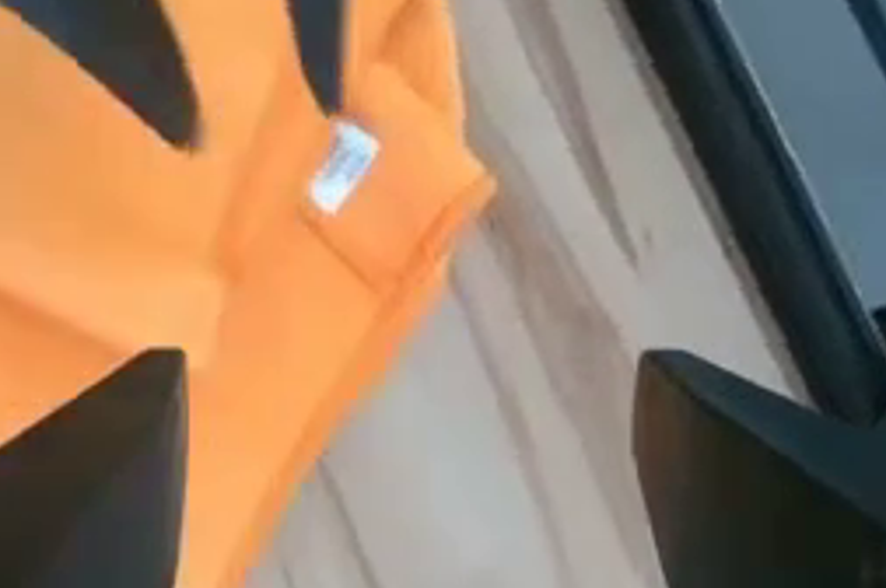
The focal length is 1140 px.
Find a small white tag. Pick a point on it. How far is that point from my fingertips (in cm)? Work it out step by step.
Where the fingertips would meet: at (419, 387), depth ≈ 10.9 cm
Small white tag: at (344, 169), depth ≈ 30.2 cm
Forward = object depth - fingertip depth = 30.2 - 10.9 = 19.3 cm
Right of the fingertips ≈ -0.1 cm
Down from the fingertips ≈ -2.5 cm
Straight-line distance = √(forward² + right² + down²) = √(19.3² + (-0.1)² + (-2.5)²) = 19.5 cm
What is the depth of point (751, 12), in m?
1.689
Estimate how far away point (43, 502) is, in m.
0.072
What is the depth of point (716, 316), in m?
0.374
